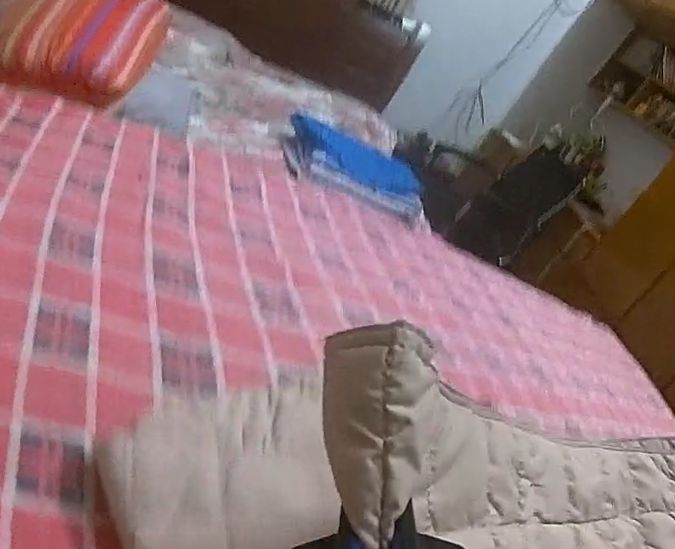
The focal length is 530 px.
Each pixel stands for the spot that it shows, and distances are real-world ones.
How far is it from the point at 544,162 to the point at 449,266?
6.760 ft

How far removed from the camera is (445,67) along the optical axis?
2.766 meters

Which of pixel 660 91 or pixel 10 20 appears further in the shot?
pixel 660 91

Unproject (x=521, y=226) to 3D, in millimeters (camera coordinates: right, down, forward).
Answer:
(881, -251, 2421)

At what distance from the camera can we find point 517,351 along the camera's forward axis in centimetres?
65.6

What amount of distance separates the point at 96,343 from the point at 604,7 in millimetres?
3340

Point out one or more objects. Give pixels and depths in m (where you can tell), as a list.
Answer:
- striped pillow (76,39): 1.001 m
- quilted beige jacket (588,517)

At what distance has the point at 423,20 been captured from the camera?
2567 millimetres

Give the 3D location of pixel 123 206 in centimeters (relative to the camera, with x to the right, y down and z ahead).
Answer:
(-20.2, -7.0, 46.7)

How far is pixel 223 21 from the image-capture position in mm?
2274

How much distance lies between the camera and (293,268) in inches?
20.85

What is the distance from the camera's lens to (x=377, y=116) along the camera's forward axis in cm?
258.1

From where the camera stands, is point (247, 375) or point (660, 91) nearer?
point (247, 375)

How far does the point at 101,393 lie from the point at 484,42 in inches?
116.28

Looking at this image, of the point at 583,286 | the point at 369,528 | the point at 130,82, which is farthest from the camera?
the point at 583,286

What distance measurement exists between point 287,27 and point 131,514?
2521 millimetres

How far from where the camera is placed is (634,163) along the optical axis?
2696 millimetres

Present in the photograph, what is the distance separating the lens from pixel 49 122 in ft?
1.715
